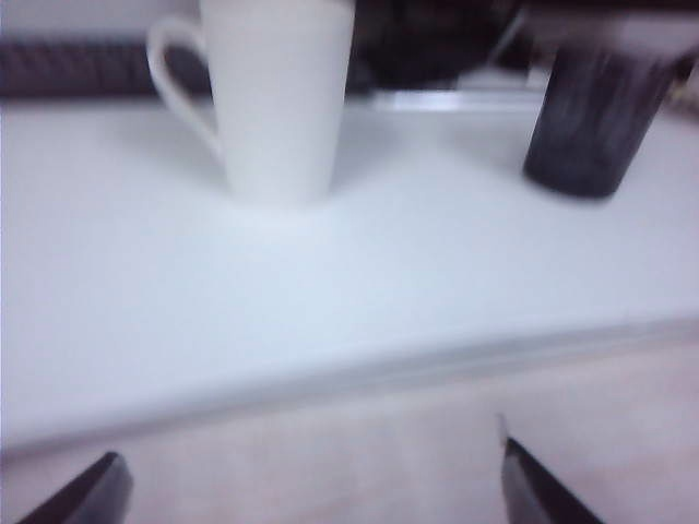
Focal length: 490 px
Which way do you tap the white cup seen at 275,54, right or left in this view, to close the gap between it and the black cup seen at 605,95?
Right.

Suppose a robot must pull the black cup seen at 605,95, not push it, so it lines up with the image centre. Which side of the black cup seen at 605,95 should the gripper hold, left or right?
Left.

